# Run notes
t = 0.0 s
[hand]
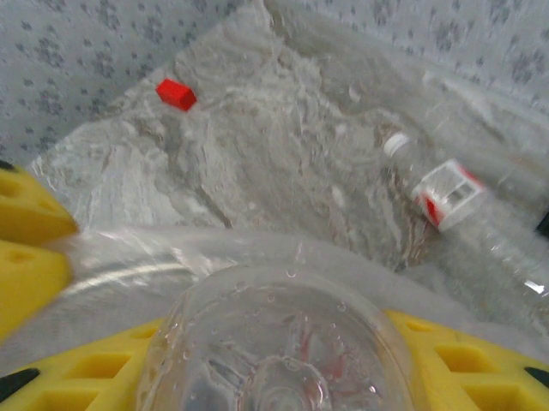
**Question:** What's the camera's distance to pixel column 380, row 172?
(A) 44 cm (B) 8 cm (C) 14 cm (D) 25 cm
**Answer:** A

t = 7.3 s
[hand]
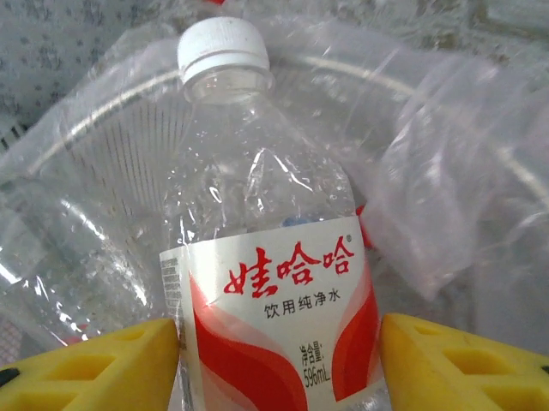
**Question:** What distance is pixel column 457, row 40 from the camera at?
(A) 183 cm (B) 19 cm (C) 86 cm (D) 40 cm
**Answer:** D

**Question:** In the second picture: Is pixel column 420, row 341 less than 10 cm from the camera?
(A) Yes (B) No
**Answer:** A

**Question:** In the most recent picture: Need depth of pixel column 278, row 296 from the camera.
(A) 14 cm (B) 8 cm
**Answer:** B

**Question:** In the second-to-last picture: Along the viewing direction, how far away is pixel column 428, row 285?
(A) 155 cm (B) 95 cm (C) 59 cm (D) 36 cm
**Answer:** D

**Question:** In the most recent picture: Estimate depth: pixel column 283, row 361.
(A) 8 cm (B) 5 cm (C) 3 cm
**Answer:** A

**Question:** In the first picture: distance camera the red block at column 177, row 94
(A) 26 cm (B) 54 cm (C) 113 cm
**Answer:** B

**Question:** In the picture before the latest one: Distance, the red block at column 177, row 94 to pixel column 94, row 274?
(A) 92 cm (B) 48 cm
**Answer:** B

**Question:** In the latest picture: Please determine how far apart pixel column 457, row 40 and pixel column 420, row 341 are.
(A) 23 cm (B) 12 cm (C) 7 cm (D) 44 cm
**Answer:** D

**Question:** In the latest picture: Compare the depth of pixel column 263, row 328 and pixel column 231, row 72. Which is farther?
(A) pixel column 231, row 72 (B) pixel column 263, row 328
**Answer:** A

